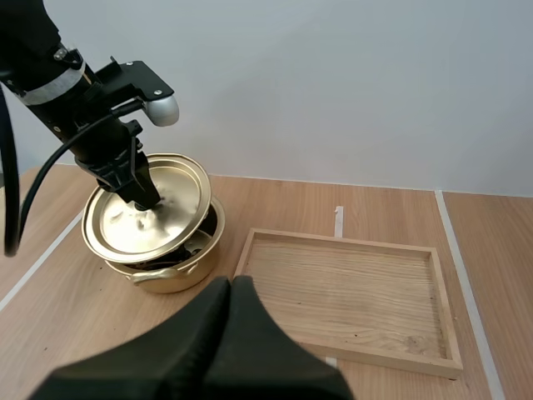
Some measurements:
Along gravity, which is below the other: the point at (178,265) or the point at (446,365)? The point at (446,365) is lower.
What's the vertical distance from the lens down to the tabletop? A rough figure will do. It's 37 cm up.
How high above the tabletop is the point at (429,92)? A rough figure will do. Its height is 17 cm.
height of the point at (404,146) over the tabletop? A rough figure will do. It's 8 cm up.
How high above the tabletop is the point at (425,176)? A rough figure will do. Its height is 3 cm.
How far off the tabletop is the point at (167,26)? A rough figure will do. Its height is 27 cm.
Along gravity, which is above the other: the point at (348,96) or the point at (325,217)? It's the point at (348,96).
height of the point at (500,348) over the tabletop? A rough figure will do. It's 0 cm up.
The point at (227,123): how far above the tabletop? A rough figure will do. Its height is 11 cm.
